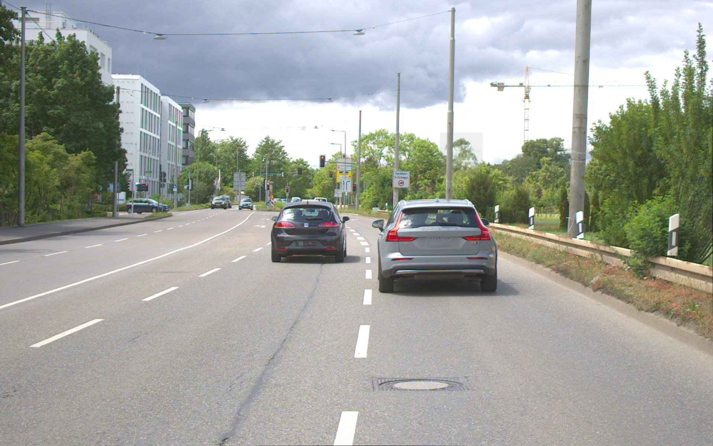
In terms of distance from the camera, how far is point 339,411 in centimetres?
907

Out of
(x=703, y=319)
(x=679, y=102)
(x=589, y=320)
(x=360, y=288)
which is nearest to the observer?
(x=703, y=319)

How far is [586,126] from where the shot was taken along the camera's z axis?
2573cm

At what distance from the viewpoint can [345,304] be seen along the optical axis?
1804 centimetres

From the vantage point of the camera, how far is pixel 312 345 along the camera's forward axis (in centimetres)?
1305

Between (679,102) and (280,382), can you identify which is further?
(679,102)

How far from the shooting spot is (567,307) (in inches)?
682

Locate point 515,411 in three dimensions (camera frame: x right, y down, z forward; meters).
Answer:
(1.15, 1.36, 9.06)

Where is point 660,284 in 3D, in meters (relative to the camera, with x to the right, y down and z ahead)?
(4.20, 0.89, 17.47)

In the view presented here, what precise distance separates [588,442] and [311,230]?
21.4 meters

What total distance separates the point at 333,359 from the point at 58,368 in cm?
252

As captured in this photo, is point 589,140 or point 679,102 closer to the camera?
point 679,102

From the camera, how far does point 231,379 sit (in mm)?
10720

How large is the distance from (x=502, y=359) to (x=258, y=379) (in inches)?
97.6

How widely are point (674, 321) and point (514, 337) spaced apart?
6.10 feet

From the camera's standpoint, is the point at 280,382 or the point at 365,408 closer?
the point at 365,408

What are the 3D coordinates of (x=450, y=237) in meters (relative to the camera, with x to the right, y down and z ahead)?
(1.41, 0.28, 18.65)

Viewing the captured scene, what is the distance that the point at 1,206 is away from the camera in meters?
57.1

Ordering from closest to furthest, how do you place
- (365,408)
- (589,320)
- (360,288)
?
1. (365,408)
2. (589,320)
3. (360,288)

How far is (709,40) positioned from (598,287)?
13.7 feet

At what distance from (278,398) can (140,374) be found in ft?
5.58

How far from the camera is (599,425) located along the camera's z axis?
8.50 metres

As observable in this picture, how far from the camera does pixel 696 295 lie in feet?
49.8
